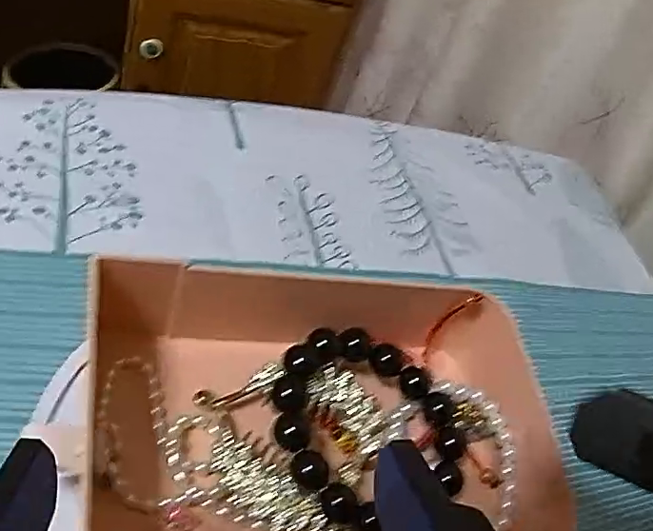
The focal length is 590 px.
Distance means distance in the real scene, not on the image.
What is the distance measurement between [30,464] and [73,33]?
4.081ft

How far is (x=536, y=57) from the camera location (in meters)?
0.582

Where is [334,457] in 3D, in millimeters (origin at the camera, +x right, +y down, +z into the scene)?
(5, 74, 220)

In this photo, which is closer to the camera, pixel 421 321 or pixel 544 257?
pixel 421 321

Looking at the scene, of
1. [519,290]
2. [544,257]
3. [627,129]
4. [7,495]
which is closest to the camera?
[7,495]

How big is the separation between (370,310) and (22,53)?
45.57 inches

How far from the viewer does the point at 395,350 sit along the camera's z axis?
0.810 ft

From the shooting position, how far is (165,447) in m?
0.204

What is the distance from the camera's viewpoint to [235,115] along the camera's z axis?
1.193 ft

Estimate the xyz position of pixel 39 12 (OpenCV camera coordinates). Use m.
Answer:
(-0.572, -0.544, 1.038)

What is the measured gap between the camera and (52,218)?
261mm

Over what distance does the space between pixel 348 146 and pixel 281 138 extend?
0.154 ft

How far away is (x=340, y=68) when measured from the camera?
37.33 inches

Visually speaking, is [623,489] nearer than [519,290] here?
Yes

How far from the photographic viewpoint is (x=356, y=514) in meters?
0.195

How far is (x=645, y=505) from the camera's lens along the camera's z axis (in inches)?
10.60

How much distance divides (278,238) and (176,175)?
0.067 meters

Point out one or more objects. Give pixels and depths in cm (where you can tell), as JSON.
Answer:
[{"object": "tree-print tablecloth", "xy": [60, 171], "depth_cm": 28.4}, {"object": "black bead bracelet", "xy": [346, 419]}, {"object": "pink tray", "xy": [525, 384], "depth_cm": 23.4}, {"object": "pearl strand", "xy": [508, 458]}]
